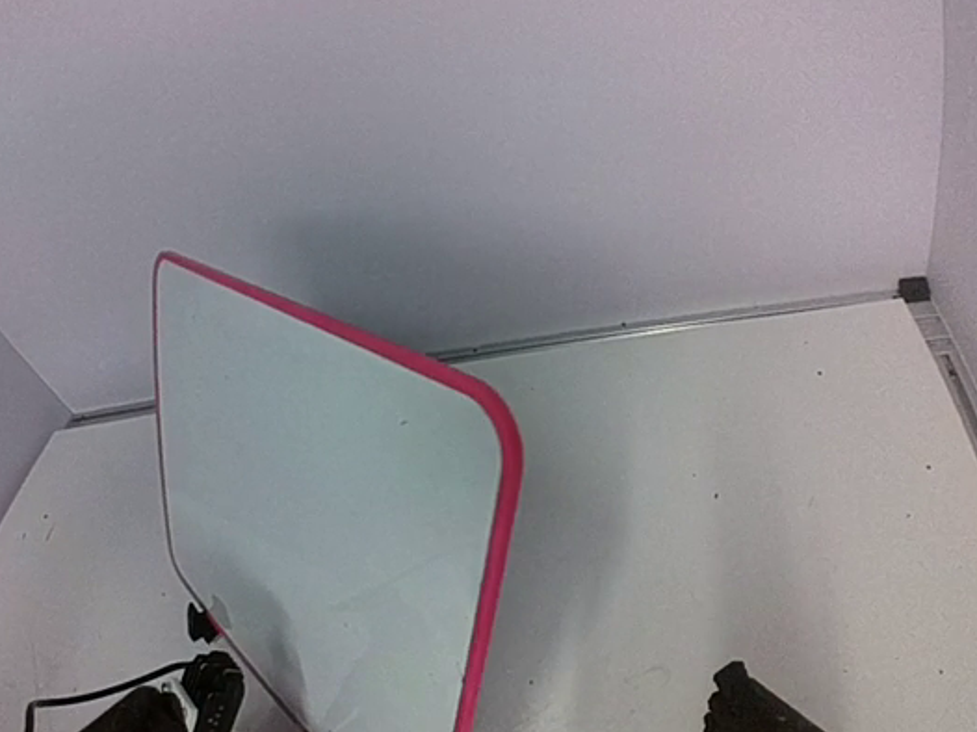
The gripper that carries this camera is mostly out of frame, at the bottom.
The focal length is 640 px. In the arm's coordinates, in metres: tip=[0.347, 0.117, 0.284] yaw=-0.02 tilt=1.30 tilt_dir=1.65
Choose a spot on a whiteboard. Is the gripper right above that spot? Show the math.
Whiteboard: pixel (316, 591)
Going straight down, the gripper lands: below the image
Gap right in the image ≈ -0.130 m
Gap up in the image ≈ 0.137 m
Image right, in the arm's axes = (cos(yaw), sin(yaw)) = (cos(-0.02), sin(-0.02)) = (1.000, -0.020)
Image up, in the arm's axes = (-sin(yaw), cos(yaw)) = (0.020, 1.000)
Move = gap right · image right + gap up · image up = -0.130 · (1.000, -0.020) + 0.137 · (0.020, 1.000) = (-0.127, 0.140) m
Goal = tip + move = (0.347, 0.117) + (-0.127, 0.140) = (0.220, 0.257) m
Length of the move = √((-0.127)² + 0.140²) = 0.189 m
Lined up (within 0.02 m)? 0.189 ≥ 0.02, so no
